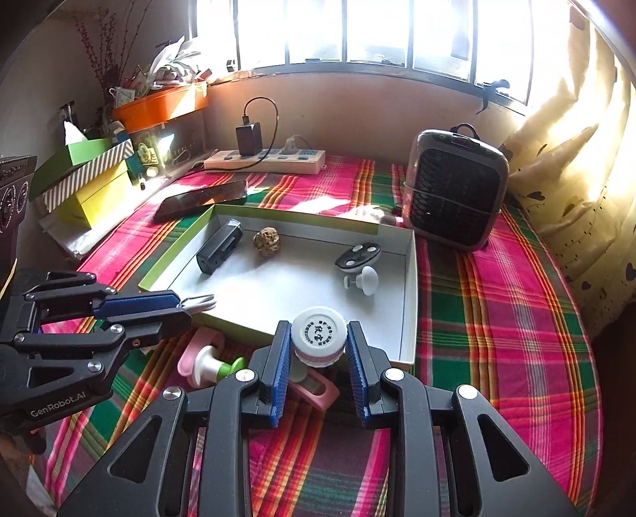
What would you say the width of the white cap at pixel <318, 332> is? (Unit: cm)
My estimate is 2.5 centimetres.
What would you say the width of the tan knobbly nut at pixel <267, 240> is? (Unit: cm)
My estimate is 2.7 centimetres.
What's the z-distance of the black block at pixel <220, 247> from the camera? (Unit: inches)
9.4 inches or so.
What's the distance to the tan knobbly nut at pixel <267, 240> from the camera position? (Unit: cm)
Roughly 24.2 centimetres.
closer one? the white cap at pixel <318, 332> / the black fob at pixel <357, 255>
The white cap is the nearer one.
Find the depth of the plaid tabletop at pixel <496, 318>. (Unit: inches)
Around 7.7 inches.
